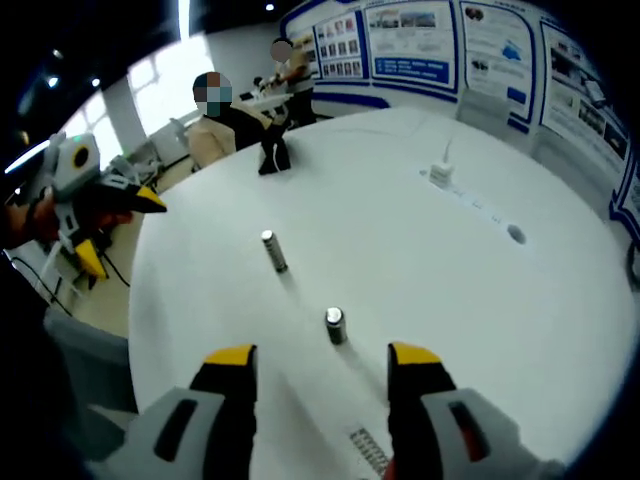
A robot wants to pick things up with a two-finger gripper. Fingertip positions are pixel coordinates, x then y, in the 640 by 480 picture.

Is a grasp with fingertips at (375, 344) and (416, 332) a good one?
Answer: No

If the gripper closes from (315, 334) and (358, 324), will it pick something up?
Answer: Yes

